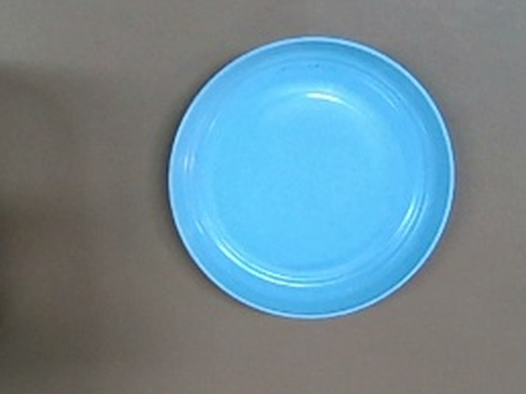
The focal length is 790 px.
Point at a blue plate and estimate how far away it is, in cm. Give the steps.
Location: (313, 161)
Edge pixels: (169, 177), (453, 177)
Size in pixels = 453 - 169 = 284 px
True size: about 20.0 cm
Depth = focal length * true size / size in pixels = 790 * 20.0 / 284 = 55.6 cm
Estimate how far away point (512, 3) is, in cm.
55.2
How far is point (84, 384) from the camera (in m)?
0.605
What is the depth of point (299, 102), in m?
0.555
